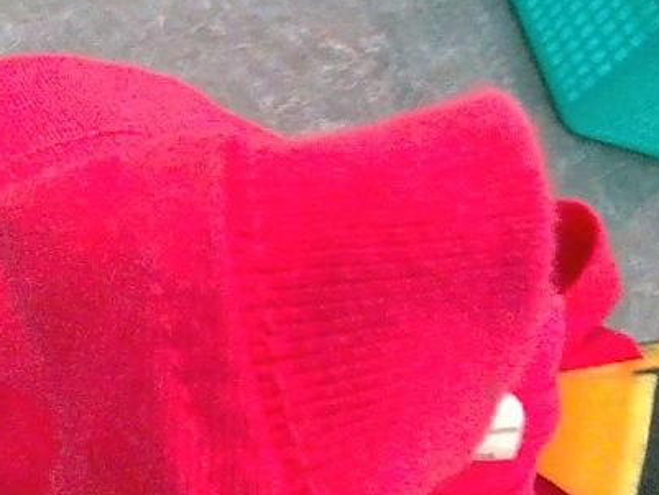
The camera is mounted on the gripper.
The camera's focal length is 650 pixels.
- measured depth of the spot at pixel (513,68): 48.1 centimetres.
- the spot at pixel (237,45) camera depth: 31.3 centimetres.
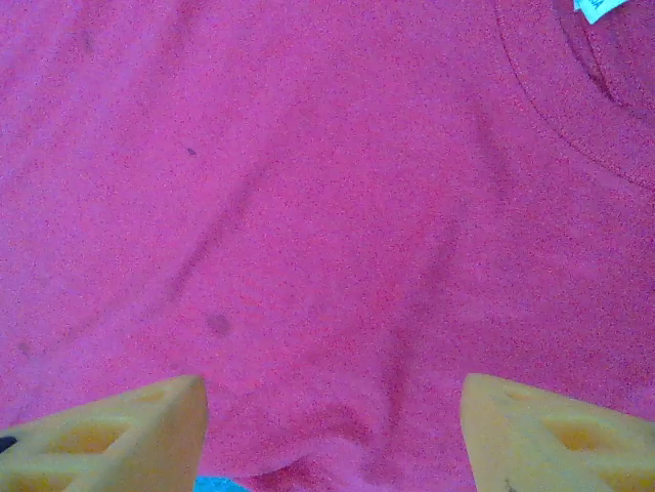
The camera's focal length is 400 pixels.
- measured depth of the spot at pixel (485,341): 18.4 centimetres.
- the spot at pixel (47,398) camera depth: 31.0 centimetres.
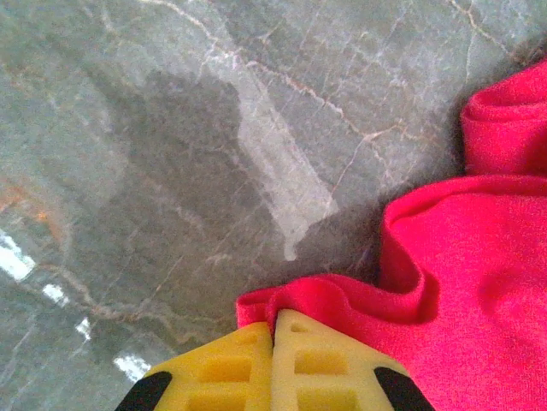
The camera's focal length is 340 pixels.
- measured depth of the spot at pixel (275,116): 8.5 centimetres.
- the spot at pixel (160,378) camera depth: 6.1 centimetres.
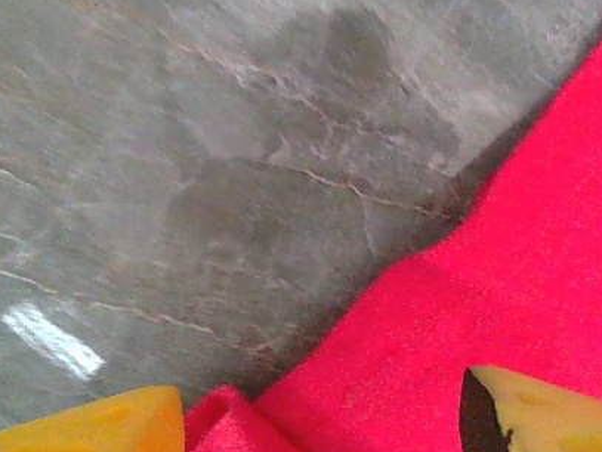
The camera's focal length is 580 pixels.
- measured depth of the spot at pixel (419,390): 13.4 centimetres.
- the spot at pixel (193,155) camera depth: 12.2 centimetres.
